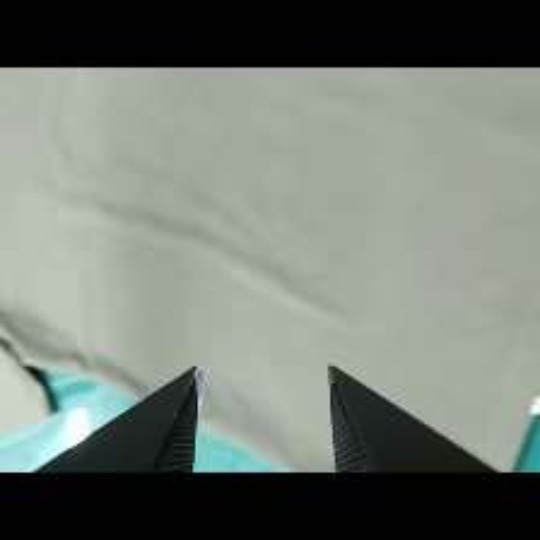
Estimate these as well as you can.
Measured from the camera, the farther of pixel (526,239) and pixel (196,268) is pixel (196,268).
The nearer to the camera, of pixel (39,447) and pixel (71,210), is pixel (71,210).
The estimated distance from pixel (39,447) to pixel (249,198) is 36cm.
